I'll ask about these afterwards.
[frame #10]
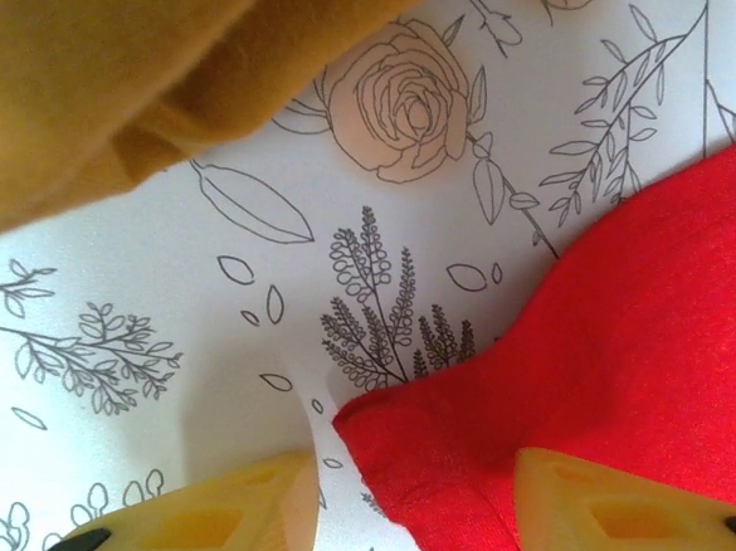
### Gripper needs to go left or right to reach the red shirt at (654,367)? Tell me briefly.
Right, judging by the image.

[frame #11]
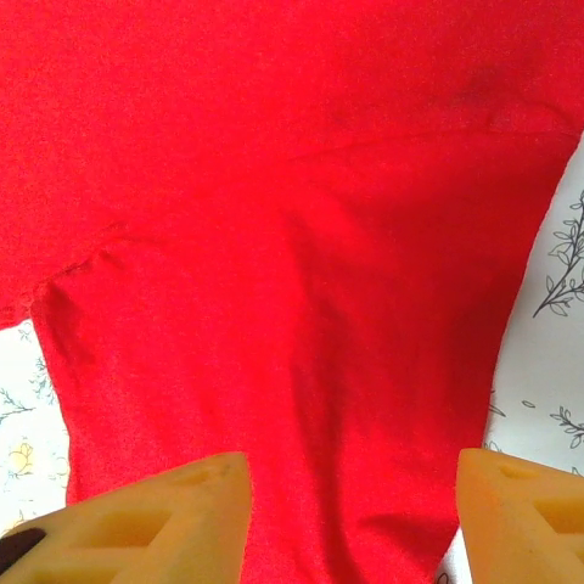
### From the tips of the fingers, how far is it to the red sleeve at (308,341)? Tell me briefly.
It's 7.0 centimetres.

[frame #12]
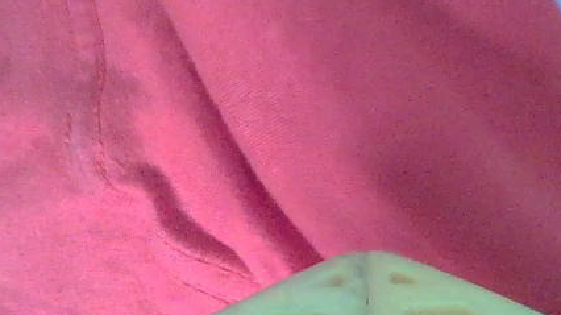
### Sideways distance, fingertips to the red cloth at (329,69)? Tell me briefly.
About 0.8 centimetres to the left.

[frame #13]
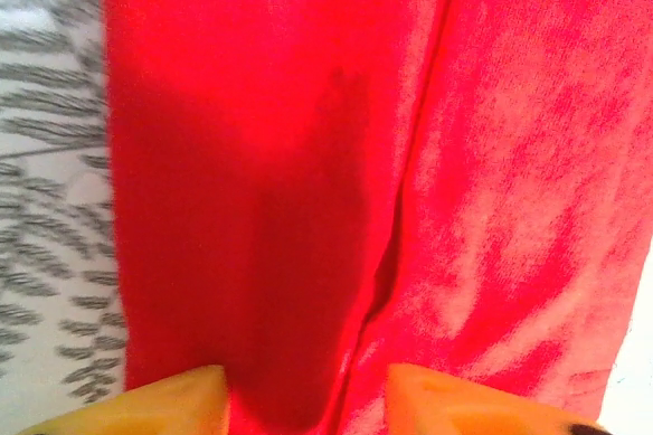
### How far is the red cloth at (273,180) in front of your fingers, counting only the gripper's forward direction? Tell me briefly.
Roughly 1.2 centimetres ahead of the tips.

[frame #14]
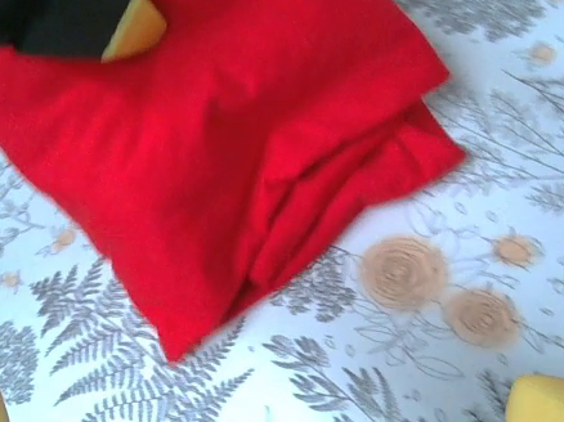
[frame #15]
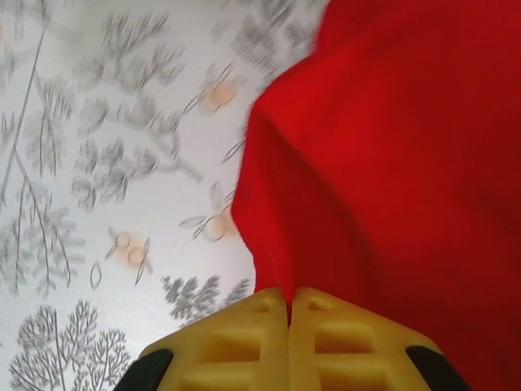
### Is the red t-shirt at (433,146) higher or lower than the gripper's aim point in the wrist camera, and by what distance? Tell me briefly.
The red t-shirt at (433,146) is 1.6 centimetres up.

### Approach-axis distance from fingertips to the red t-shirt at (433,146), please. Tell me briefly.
Approximately 6.8 centimetres.

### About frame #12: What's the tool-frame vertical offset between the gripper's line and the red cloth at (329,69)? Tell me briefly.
Roughly 1.8 centimetres up.

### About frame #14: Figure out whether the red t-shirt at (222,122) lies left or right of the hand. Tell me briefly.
That's left.

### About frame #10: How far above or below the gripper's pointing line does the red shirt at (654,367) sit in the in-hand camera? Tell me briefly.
Roughly 0.7 centimetres up.

